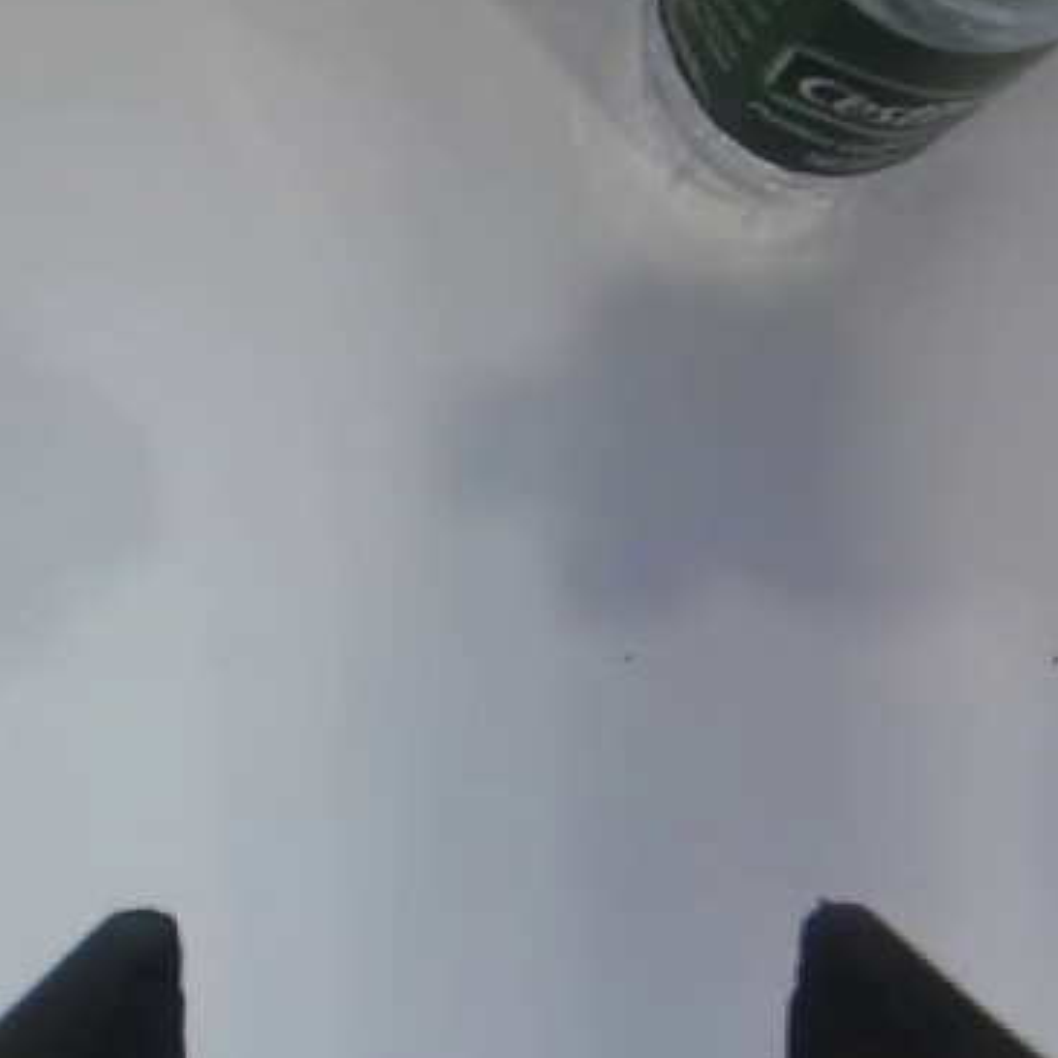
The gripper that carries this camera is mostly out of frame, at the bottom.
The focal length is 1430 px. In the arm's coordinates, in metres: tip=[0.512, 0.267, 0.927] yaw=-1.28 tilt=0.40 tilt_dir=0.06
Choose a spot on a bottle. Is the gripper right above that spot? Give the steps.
Bottle: pixel (800, 85)
Spot straight below the gripper: (399, 819)
Offset right in the image: about 0.055 m
Offset up in the image: about 0.116 m
Image right, in the arm's axes = (cos(yaw), sin(yaw)) = (cos(-1.28), sin(-1.28)) = (0.287, -0.958)
Image up, in the arm's axes = (-sin(yaw), cos(yaw)) = (0.958, 0.287)
Move = offset right * image right + offset up * image up = 0.055 * (0.287, -0.958) + 0.116 * (0.958, 0.287) = (0.127, -0.019) m
Target = tip + move = (0.512, 0.267) + (0.127, -0.019) = (0.639, 0.248) m
Length of the move = sqrt(0.127^2 + (-0.019)^2) = 0.128 m
Lined up (within 0.02 m)? 0.128 >= 0.02, so no
